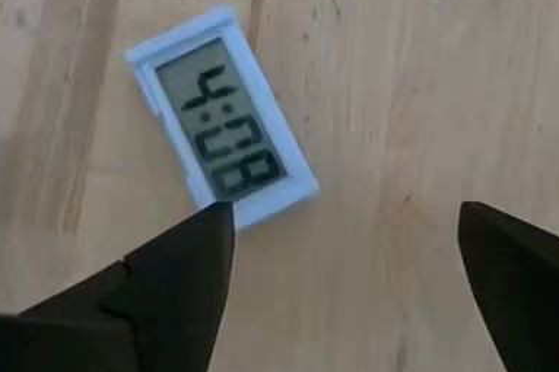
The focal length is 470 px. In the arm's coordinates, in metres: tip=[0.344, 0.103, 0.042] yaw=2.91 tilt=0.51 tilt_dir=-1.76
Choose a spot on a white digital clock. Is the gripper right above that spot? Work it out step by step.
White digital clock: at (222, 115)
Going straight down, the gripper lands at: (336, 217)
Offset right in the picture ≈ -0.034 m
Offset up in the picture ≈ 0.030 m
Picture right, in the arm's axes = (cos(yaw), sin(yaw)) = (cos(2.91), sin(2.91)) = (-0.973, 0.230)
Picture up, in the arm's axes = (-sin(yaw), cos(yaw)) = (-0.230, -0.973)
Move = offset right * picture right + offset up * picture up = -0.034 * (-0.973, 0.230) + 0.030 * (-0.230, -0.973) = (0.026, -0.037) m
New position = tip + move = (0.344, 0.103) + (0.026, -0.037) = (0.370, 0.066) m
Distance to move = sqrt(0.026^2 + (-0.037)^2) = 0.045 m
Lined up (within 0.02 m)? 0.045 >= 0.02, so no
